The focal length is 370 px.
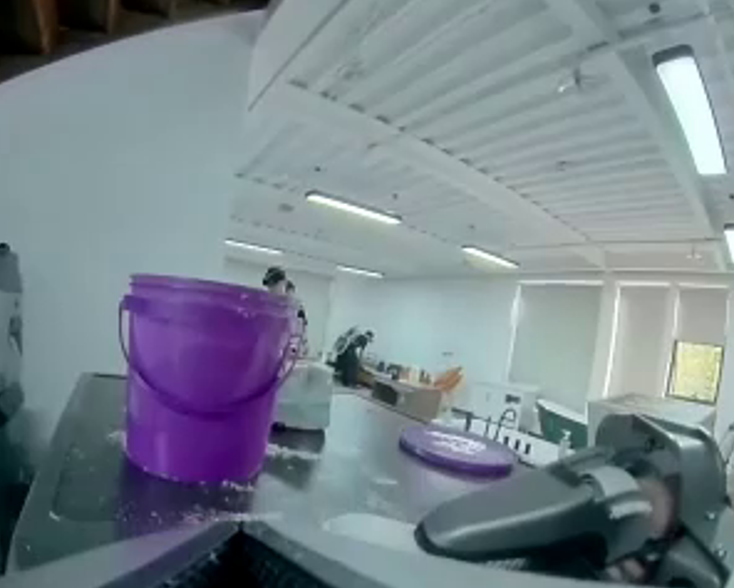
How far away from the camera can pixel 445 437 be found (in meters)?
0.540

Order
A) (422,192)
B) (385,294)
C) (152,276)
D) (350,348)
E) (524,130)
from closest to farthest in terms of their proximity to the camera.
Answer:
(152,276)
(524,130)
(422,192)
(350,348)
(385,294)

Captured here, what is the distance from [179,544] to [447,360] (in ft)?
21.191

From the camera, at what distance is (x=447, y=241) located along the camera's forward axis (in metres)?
5.415

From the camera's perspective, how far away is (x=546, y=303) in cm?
602.0

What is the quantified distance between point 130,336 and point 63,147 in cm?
137.9

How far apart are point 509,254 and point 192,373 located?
19.128ft

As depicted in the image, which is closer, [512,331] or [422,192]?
[422,192]

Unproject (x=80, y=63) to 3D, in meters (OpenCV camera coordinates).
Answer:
(-1.034, -0.975, 1.082)

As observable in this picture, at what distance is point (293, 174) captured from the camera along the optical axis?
379.6cm

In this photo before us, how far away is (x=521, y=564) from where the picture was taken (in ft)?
0.460

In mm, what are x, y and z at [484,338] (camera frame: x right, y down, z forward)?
(1886, 680, 6201)

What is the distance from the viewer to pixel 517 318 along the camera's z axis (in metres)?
6.296

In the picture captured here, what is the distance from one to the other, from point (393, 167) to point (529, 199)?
1.531 meters

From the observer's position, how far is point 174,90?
136.3 centimetres

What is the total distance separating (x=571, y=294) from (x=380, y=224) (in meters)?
3.163

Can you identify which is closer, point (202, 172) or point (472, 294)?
point (202, 172)

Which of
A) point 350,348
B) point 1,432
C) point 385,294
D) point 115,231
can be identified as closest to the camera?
point 1,432

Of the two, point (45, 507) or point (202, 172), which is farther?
point (202, 172)

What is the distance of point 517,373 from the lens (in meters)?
6.061

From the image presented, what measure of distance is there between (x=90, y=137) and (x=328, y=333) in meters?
4.740

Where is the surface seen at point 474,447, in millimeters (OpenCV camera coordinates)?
(157, 206, 514)

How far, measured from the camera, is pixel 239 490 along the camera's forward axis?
0.260 meters
